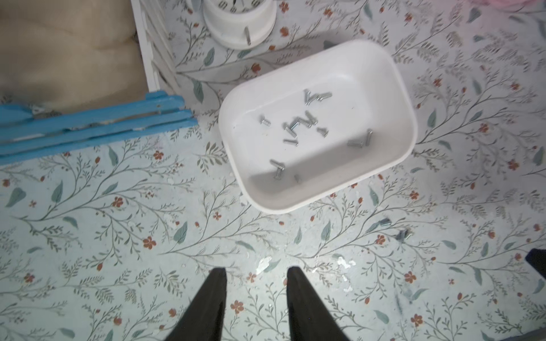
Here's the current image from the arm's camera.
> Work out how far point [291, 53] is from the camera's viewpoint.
311 mm
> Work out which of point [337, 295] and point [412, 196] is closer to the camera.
point [337, 295]
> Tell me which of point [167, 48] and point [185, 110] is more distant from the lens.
point [167, 48]
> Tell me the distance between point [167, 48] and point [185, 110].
112 mm
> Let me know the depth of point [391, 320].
304 mm
